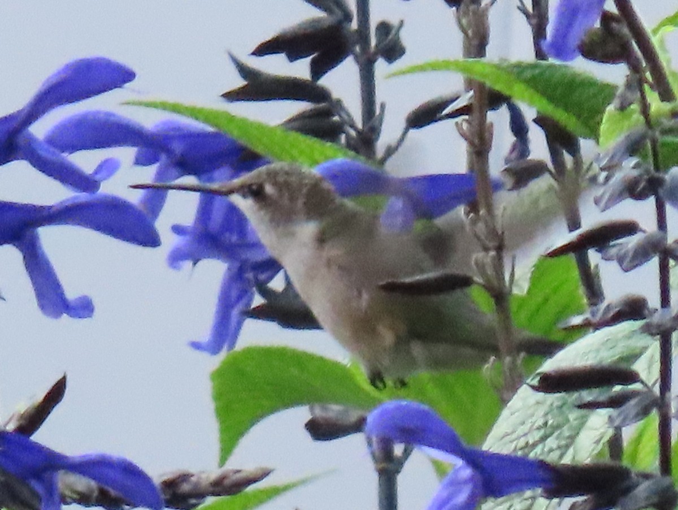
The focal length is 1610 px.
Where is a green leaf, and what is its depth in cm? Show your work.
Pixel: (338, 385)
Edges: (213, 385), (498, 400)
Size in pixels = sqrt((498 - 213)^2 + (400 - 385)^2) = 285 px
Real size ≈ 5.1 cm
Distance = focal length * real size / size in pixels = 1610 * 5.1 / 285 = 28.8 cm
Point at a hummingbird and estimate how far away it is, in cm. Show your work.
Pixel: (355, 275)
Edges: (151, 183), (477, 366)
Size in pixels = sqrt((477 - 151)^2 + (366 - 183)^2) = 374 px
Real size ≈ 6.7 cm
Distance = focal length * real size / size in pixels = 1610 * 6.7 / 374 = 28.8 cm
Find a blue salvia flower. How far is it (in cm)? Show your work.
Pixel: (155, 149)
Edges: (51, 129), (266, 161)
Size in pixels = sqrt((266 - 51)^2 + (161 - 129)^2) = 217 px
Real size ≈ 3.7 cm
Distance = focal length * real size / size in pixels = 1610 * 3.7 / 217 = 27.5 cm
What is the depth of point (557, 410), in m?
0.222
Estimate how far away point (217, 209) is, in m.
0.288
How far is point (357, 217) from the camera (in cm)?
29.7
